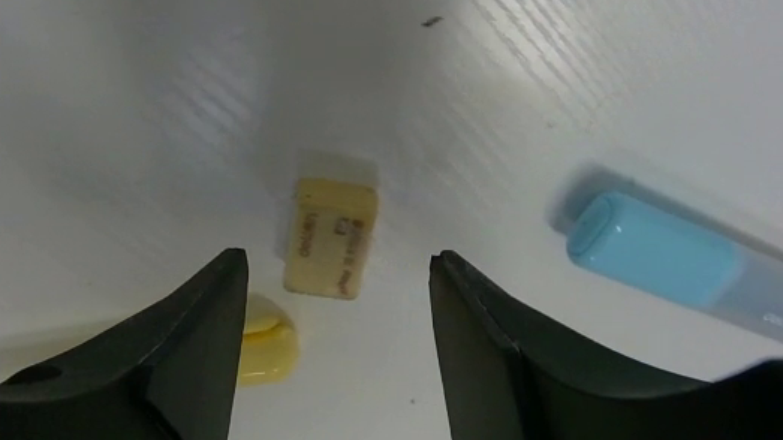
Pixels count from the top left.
Query: Could you check if the blue marker at (x=674, y=256) is to the left or right of the yellow marker at (x=259, y=353) in this image?
Result: right
Query: What horizontal direction, left or right, takes the tan eraser to the blue marker at (x=674, y=256) in this picture?
Result: right
Query: The yellow marker at (x=259, y=353) remains still. In the picture, must the tan eraser travel down or up to get to it?
Result: down
